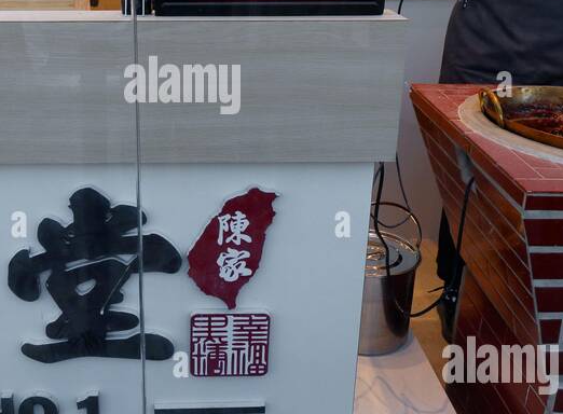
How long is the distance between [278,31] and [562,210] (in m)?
0.64

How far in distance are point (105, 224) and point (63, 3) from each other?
42cm

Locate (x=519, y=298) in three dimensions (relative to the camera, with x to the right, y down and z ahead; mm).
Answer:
(488, 183, 1555)

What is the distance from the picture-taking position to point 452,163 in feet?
5.74

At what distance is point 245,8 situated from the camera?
45.0 inches

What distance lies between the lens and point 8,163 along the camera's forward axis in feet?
3.85

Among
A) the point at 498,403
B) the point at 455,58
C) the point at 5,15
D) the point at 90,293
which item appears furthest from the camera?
the point at 455,58

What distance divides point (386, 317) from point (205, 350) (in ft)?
2.66

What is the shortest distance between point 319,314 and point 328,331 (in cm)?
4

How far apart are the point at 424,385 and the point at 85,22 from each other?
4.44 ft

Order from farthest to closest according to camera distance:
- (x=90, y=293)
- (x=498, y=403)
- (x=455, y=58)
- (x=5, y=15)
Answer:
(x=455, y=58) > (x=498, y=403) > (x=90, y=293) > (x=5, y=15)

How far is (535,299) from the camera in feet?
4.79

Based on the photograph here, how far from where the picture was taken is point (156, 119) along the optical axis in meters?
1.18

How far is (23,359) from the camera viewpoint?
134 cm

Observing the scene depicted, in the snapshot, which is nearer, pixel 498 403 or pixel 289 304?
pixel 289 304

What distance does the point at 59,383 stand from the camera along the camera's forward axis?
4.51 feet

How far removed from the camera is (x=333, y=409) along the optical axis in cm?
149

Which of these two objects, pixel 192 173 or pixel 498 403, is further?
pixel 498 403

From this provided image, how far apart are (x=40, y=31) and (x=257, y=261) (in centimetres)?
59

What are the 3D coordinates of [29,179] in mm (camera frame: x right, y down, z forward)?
(-466, -50, 1206)

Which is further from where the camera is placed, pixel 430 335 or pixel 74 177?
pixel 430 335

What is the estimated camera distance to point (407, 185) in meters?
3.10

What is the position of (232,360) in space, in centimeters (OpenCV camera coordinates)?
(-11, 30, 141)
